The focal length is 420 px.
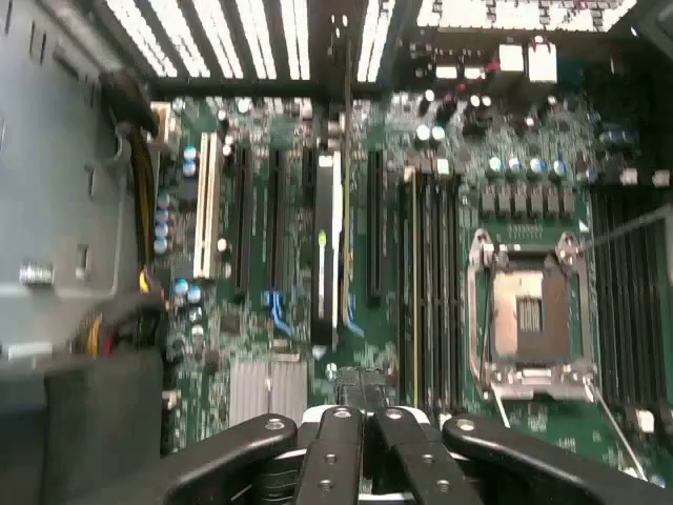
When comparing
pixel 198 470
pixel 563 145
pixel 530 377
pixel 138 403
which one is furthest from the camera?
pixel 563 145

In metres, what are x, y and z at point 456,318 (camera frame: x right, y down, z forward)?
(0.074, 0.037, 0.251)

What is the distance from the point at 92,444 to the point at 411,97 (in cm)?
25.4

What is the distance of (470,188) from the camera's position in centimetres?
26.4

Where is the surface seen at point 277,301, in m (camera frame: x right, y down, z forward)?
(-0.034, 0.026, 0.244)

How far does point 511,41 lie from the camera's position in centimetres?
24.7

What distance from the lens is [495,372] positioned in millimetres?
245

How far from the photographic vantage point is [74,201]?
18.7 centimetres

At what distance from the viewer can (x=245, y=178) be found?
25.9 centimetres

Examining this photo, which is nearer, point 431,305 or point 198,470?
point 198,470

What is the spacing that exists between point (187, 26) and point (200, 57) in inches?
1.05

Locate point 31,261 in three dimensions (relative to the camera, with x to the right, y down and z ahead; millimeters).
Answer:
(-119, 1, 159)

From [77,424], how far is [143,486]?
0.09 metres

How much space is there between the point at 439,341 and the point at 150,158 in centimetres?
20.5

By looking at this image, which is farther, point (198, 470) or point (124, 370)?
point (124, 370)

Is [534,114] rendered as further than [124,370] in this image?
Yes

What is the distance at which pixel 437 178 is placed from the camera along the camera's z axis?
0.25m

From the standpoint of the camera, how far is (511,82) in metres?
0.26

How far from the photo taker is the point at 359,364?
0.815 ft

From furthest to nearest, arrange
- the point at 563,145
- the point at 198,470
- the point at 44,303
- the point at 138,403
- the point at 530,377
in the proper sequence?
the point at 563,145
the point at 530,377
the point at 138,403
the point at 44,303
the point at 198,470

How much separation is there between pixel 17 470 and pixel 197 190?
6.58 inches

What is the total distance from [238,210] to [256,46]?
94 millimetres

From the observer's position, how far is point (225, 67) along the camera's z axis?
9.72 inches
